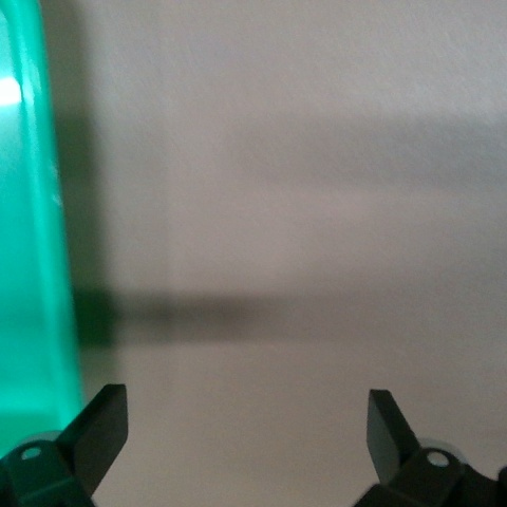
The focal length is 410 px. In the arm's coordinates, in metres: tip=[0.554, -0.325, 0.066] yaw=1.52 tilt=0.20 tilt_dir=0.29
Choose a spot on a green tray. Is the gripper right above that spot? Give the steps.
Green tray: pixel (6, 382)
Spot straight below the gripper: (247, 333)
Gap right in the picture ≈ -0.139 m
Gap up in the picture ≈ -0.026 m
Picture right, in the arm's axes = (cos(yaw), sin(yaw)) = (cos(1.52), sin(1.52)) = (0.051, 0.999)
Picture up, in the arm's axes = (-sin(yaw), cos(yaw)) = (-0.999, 0.051)
Move = gap right × picture right + gap up × picture up = -0.139 × (0.051, 0.999) + (-0.026) × (-0.999, 0.051) = (0.019, -0.140) m
New position = tip + move = (0.554, -0.325) + (0.019, -0.140) = (0.573, -0.465) m
Distance to move = √(0.019² + (-0.140)²) = 0.141 m
Lined up (within 0.02 m)? 0.141 ≥ 0.02, so no
